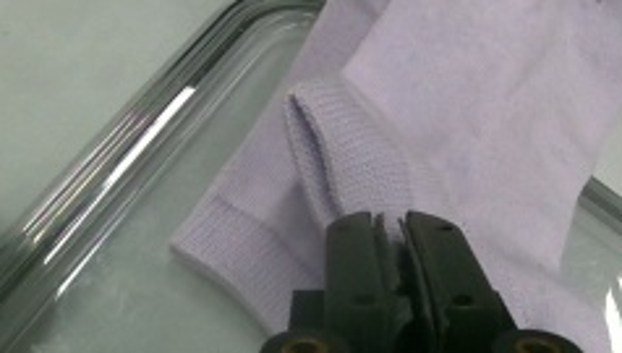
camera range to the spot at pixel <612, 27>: 17.8 cm
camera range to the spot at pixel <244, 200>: 12.9 cm
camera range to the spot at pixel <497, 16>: 15.2 cm
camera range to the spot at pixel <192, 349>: 13.1 cm
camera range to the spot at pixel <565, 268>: 16.5 cm
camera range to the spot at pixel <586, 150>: 16.7 cm
